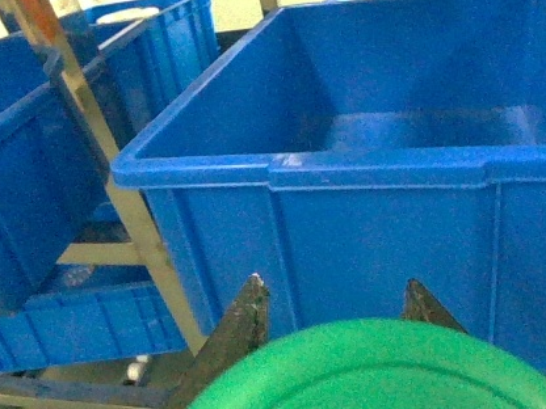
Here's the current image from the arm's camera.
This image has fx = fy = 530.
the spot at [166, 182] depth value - 0.337 m
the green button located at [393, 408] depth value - 0.071 m
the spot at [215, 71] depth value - 0.504 m
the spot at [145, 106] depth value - 0.815 m
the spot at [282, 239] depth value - 0.351 m
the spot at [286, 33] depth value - 0.721 m
